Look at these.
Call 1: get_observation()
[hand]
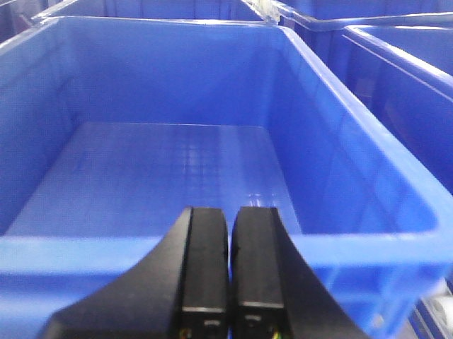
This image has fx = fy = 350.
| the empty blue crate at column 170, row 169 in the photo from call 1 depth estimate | 18 in |
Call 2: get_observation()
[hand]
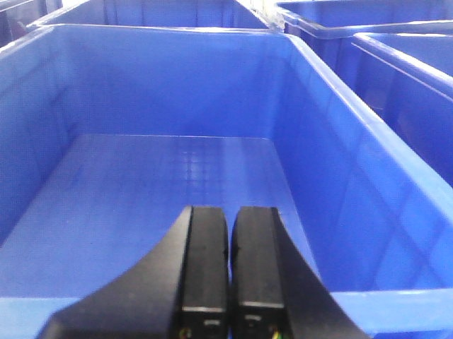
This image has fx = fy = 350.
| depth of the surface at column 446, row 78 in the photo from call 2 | 13 in |
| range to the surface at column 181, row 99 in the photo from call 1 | 21 in |
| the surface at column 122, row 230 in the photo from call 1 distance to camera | 14 in |
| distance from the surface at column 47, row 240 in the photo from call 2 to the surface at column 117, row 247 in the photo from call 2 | 3 in |
